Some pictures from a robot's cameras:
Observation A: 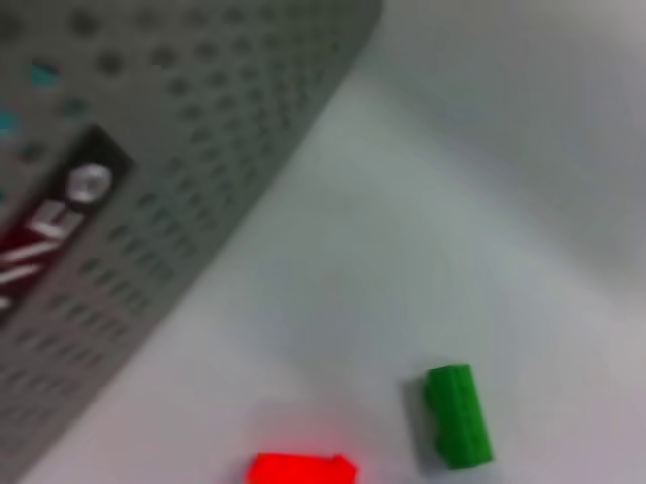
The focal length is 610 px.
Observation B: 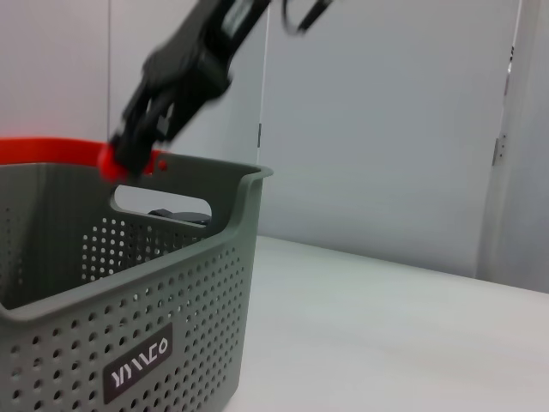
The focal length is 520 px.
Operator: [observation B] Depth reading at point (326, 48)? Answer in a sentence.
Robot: From the lens, point (326, 48) is about 0.878 metres away.
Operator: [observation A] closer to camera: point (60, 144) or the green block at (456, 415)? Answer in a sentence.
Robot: Looking at point (60, 144) and the green block at (456, 415), what sits nearer the lens is point (60, 144).
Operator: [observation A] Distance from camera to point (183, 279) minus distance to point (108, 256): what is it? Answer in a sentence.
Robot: With point (108, 256) set to zero depth, point (183, 279) sits at 0.051 metres.
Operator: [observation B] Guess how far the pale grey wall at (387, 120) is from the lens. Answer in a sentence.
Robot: The pale grey wall at (387, 120) is at a depth of 0.861 metres.
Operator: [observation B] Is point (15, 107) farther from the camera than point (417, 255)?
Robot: no
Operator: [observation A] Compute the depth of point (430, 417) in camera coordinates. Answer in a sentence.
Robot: From the lens, point (430, 417) is about 0.210 metres away.
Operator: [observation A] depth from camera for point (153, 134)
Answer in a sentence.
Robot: The z-distance from the camera to point (153, 134) is 0.131 metres.
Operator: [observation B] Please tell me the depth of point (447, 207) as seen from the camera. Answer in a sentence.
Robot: From where the picture was taken, point (447, 207) is about 0.850 metres away.
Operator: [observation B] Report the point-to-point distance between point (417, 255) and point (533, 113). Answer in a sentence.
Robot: The segment joining point (417, 255) and point (533, 113) has a length of 0.279 metres.
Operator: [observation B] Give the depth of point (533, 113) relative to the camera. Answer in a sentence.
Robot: The distance from the camera to point (533, 113) is 0.793 metres.
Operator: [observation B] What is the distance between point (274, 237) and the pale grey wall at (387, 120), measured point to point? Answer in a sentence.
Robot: The straight-line distance between point (274, 237) and the pale grey wall at (387, 120) is 0.286 metres.
